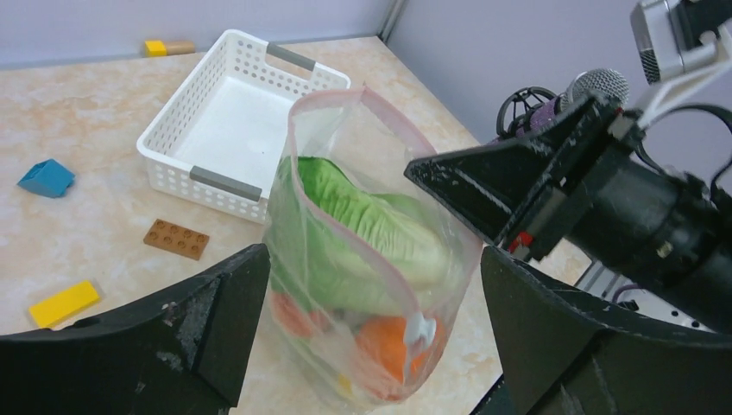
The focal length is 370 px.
Determine the axial distance between the fingertips and the brown block at 168,237. Give it in mm.
172 mm
Lateral shift needed to align the end effector with the brown block at 168,237? Give it in mm.
239 mm to the left
What distance along the pointing axis separates the jaws from the blue block at 47,181? Give it in mm.
204 mm
need to line the fingers up with the blue block at 47,181, which way, left or right?
left
